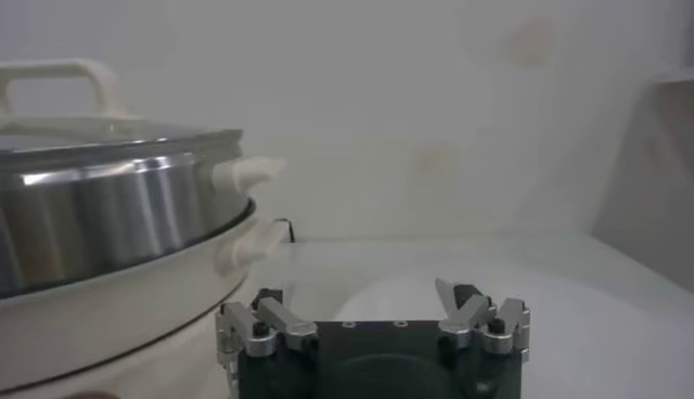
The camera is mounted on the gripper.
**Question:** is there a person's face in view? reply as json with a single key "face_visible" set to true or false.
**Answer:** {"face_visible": false}

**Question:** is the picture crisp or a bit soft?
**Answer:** it's a bit soft and hazy, with fairly dull lighting.

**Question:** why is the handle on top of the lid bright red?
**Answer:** it isn't red, the handle on top of the lid is a cream or off-white colour.

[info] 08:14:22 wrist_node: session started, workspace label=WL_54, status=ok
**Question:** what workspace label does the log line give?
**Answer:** WL_54

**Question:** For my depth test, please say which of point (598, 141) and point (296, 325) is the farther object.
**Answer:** Point (598, 141)

